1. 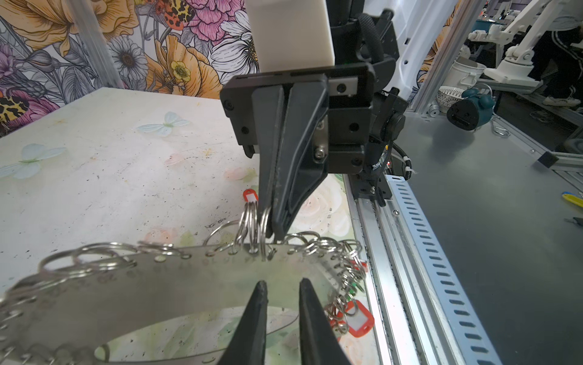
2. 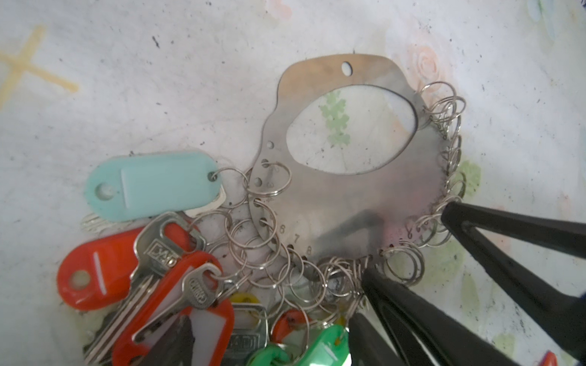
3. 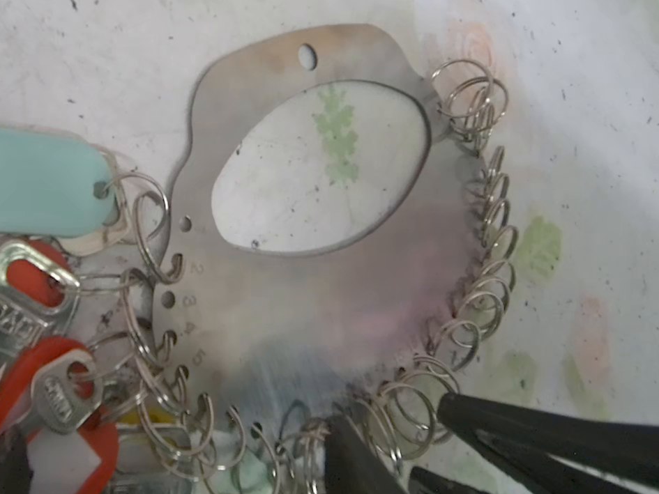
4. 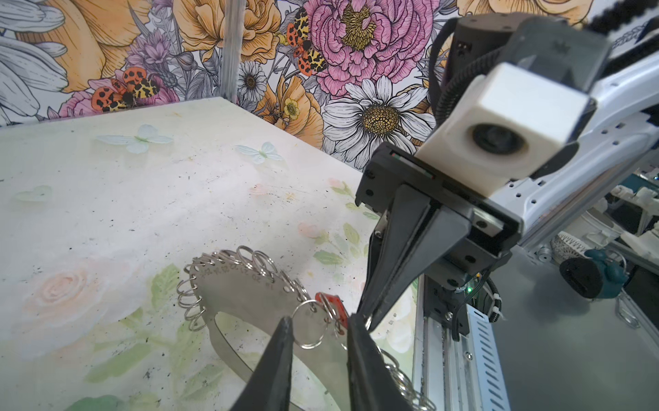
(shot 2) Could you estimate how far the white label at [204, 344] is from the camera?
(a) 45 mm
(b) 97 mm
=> b
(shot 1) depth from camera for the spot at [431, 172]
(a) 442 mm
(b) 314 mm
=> a
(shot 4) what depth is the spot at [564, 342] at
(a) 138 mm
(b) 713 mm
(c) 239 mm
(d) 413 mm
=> d
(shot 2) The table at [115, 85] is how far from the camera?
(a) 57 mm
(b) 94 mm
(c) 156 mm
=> b
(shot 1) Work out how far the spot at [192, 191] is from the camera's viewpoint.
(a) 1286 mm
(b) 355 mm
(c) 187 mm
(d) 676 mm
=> b
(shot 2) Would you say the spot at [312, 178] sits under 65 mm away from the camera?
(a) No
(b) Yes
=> a
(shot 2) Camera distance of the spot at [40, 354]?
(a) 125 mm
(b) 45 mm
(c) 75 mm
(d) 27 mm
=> c
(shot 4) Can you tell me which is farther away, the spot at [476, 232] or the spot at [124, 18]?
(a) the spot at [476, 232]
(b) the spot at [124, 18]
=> b
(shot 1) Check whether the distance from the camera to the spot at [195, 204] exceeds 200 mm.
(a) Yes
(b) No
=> a
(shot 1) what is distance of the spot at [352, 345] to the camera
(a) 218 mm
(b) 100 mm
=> a
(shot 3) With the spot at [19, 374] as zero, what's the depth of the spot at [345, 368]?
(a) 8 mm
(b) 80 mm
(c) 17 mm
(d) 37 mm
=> b
